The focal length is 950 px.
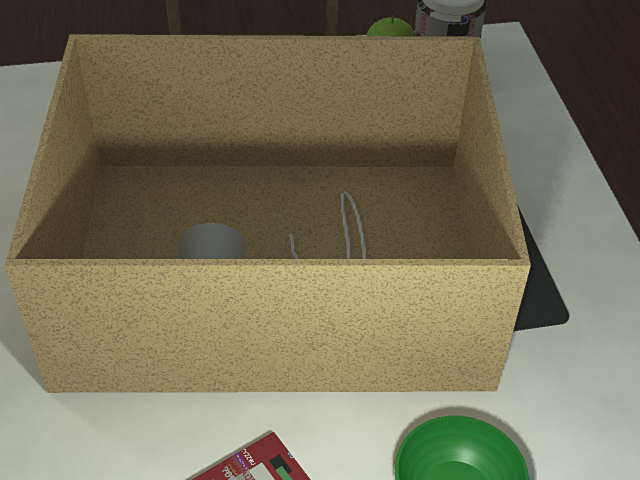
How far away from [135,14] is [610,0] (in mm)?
1234

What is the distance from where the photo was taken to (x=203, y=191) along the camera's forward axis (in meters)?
1.018

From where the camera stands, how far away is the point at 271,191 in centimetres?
101.9

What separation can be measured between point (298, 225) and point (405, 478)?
1.017 feet

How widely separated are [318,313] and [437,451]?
0.522ft

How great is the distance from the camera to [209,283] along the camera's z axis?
73.8 centimetres

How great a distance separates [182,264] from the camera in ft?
2.372

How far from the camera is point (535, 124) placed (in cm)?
111.2

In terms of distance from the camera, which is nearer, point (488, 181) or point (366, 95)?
point (488, 181)

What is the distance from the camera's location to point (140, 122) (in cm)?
99.8

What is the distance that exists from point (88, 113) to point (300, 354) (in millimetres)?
361

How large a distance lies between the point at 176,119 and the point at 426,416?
40.5 centimetres

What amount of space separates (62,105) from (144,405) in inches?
11.13

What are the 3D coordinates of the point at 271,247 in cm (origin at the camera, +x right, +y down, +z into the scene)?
(-4.9, 0.8, 96.4)

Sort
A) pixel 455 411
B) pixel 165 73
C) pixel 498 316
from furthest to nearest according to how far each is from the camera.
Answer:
1. pixel 165 73
2. pixel 455 411
3. pixel 498 316

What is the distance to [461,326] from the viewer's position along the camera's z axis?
78.3 centimetres

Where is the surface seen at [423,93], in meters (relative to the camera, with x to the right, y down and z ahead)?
(0.106, -0.150, 0.976)

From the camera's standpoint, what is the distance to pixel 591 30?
7.876ft

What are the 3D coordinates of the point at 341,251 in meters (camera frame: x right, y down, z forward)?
(0.022, 0.012, 0.962)

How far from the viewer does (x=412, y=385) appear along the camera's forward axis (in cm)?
84.4

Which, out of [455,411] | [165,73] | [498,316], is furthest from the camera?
[165,73]

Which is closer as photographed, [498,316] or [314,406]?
[498,316]
